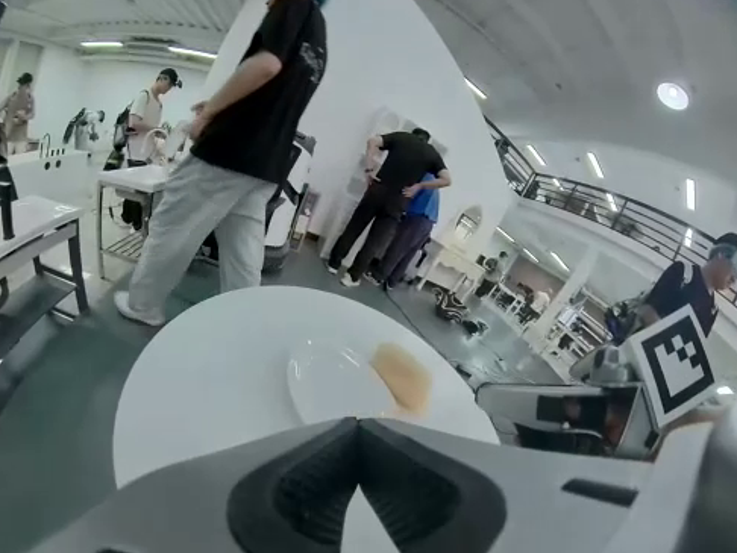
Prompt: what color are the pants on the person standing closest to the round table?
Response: They're light grey.

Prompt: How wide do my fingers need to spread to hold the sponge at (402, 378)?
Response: 5.6 centimetres

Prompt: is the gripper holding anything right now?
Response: No, the gripper doesn't appear to be holding anything.

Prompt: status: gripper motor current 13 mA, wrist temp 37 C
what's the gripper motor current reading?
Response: The gripper motor current is 13 mA.

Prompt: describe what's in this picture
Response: A wrist or gripper camera looks over a round white table with a white plate and a tan block on it, in a large white workshop with several people and workbenches around.

